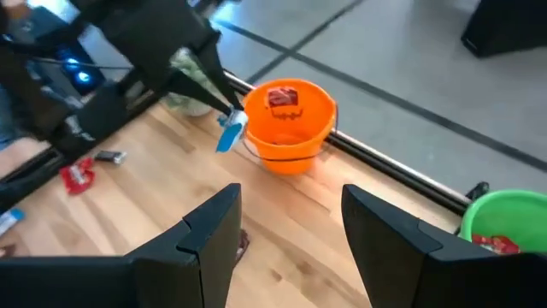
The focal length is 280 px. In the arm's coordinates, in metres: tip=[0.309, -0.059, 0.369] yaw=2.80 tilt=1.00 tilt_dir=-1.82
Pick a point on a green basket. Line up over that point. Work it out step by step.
Green basket: at (508, 212)
Going straight down, the gripper lands: below the picture
Offset right in the picture ≈ 0.281 m
Offset up in the picture ≈ 0.111 m
Picture right, in the arm's axes = (cos(yaw), sin(yaw)) = (cos(2.80), sin(2.80)) = (-0.942, 0.335)
Picture up, in the arm's axes = (-sin(yaw), cos(yaw)) = (-0.335, -0.942)
Move = offset right × picture right + offset up × picture up = 0.281 × (-0.942, 0.335) + 0.111 × (-0.335, -0.942) = (-0.302, -0.010) m
Goal = tip + move = (0.309, -0.059) + (-0.302, -0.010) = (0.007, -0.069) m
Distance to move = √((-0.302)² + (-0.010)²) = 0.302 m
Lined up already (within 0.02 m)? 0.302 ≥ 0.02, so no
